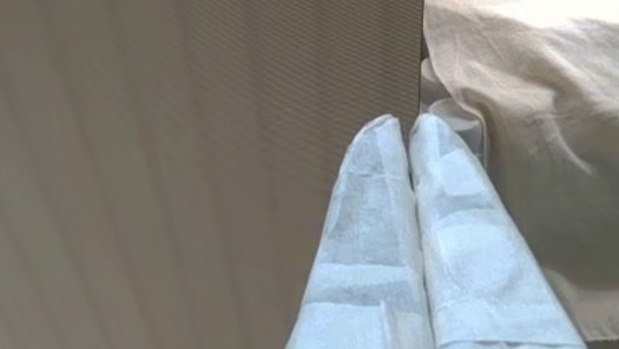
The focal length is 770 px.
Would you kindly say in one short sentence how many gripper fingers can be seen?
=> There are two gripper fingers in view.
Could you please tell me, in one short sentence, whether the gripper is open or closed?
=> The gripper is closed, or very nearly so.
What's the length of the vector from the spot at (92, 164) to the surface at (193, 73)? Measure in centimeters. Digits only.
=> 12.4
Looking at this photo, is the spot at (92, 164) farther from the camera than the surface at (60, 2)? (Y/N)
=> Y
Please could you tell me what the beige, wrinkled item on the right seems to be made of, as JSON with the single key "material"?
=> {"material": "fabric"}
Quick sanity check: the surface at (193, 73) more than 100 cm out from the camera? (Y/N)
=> N
